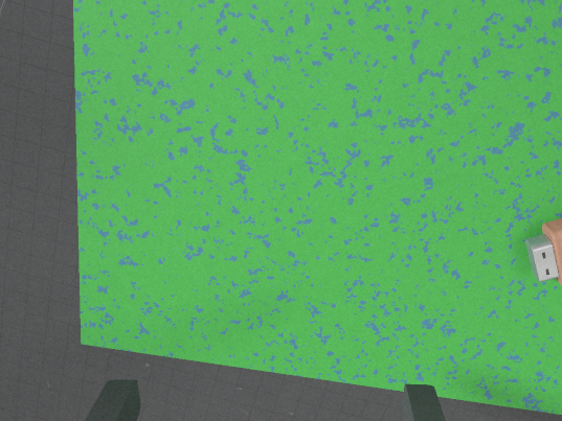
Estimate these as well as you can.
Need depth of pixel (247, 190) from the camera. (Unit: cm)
18.8 cm.
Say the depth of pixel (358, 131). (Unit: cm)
17.7 cm.
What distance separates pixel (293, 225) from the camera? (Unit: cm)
19.1 cm.
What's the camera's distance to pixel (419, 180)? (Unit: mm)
181 mm.
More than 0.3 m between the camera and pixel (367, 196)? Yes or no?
No.
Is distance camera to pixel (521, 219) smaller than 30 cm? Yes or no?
Yes.
